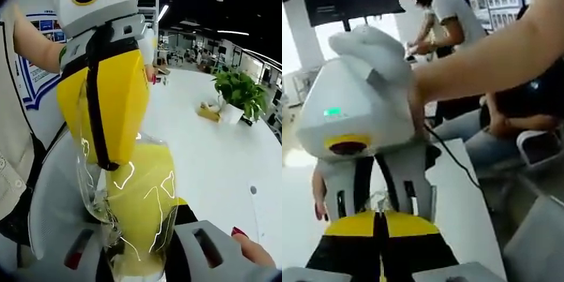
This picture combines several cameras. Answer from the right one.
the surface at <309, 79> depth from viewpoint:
4.41 m
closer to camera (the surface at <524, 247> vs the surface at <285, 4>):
The surface at <524, 247>
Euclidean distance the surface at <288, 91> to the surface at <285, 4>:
2.09 m
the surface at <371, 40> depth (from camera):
0.12 m
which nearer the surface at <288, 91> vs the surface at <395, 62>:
The surface at <395, 62>
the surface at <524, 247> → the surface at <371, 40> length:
0.41 m
